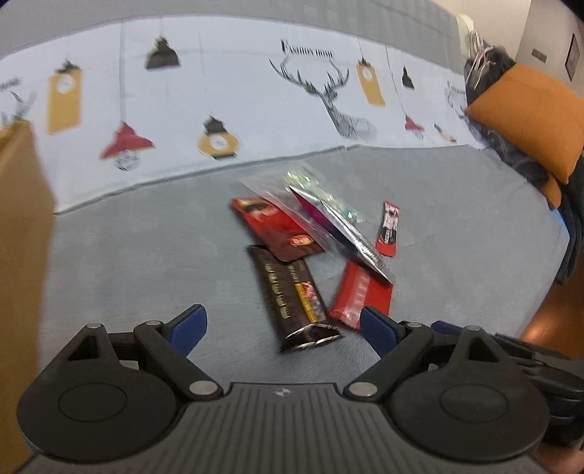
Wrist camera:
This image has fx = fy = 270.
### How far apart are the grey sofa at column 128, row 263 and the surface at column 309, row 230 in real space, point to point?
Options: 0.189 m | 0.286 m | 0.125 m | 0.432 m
0.189 m

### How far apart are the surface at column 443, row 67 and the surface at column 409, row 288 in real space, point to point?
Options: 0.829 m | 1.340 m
0.829 m

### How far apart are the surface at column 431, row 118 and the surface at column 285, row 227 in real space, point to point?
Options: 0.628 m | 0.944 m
0.628 m

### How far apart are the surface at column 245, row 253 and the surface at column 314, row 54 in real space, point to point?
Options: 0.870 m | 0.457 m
0.457 m

